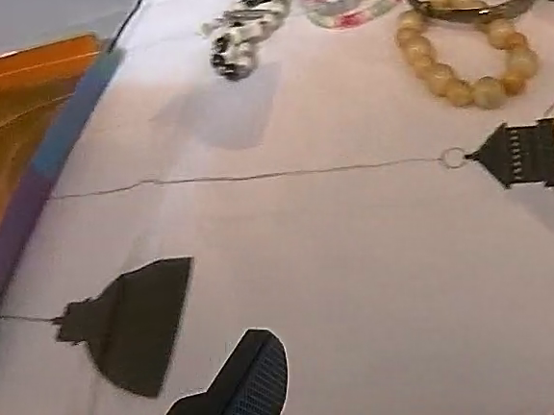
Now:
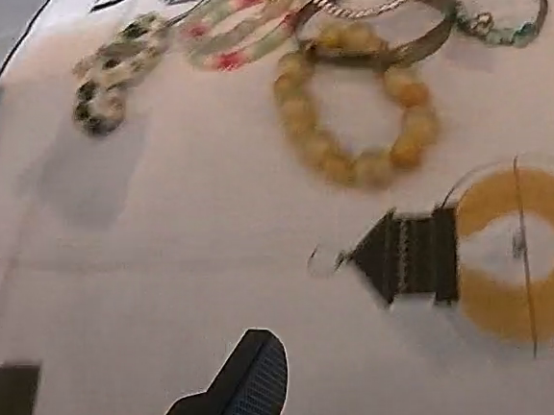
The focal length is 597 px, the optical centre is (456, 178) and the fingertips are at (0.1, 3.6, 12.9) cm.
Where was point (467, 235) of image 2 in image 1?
out of view
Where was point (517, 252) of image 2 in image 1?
out of view
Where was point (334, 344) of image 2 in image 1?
[466, 216]
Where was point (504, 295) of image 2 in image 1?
out of view
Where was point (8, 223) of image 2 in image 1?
[146, 152]
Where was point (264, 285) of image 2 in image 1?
[403, 178]
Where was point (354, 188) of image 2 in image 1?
[473, 107]
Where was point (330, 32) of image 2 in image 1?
out of view
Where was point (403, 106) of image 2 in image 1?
[506, 50]
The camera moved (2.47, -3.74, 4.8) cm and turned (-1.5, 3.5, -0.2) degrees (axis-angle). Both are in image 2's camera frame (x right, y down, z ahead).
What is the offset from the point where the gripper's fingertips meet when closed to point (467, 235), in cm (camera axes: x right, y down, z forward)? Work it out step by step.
Match in image 1: out of view, so can't triangulate
Depth ~ 17.5 cm
Right of the camera = (x - centre x) * depth / focal length = (467 - 456) * 17.5 / 597 = 0.3 cm
Down from the camera = (y - centre y) * depth / focal length = (235 - 178) * 17.5 / 597 = 1.7 cm
Offset = (right, down, depth) - fingertips = (0.3, 1.7, 17.5) - (0.1, 3.6, 12.9) = (0.2, -1.9, 4.6) cm
Between the fingers? no
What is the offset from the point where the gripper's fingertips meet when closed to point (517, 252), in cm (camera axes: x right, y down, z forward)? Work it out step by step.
Match in image 1: out of view, so can't triangulate
Depth ~ 17.0 cm
Right of the camera = (x - centre x) * depth / focal length = (517 - 456) * 17.0 / 597 = 1.7 cm
Down from the camera = (y - centre y) * depth / focal length = (252 - 178) * 17.0 / 597 = 2.1 cm
Offset = (right, down, depth) - fingertips = (1.7, 2.1, 17.0) - (0.1, 3.6, 12.9) = (1.6, -1.5, 4.1) cm
Between the fingers? no
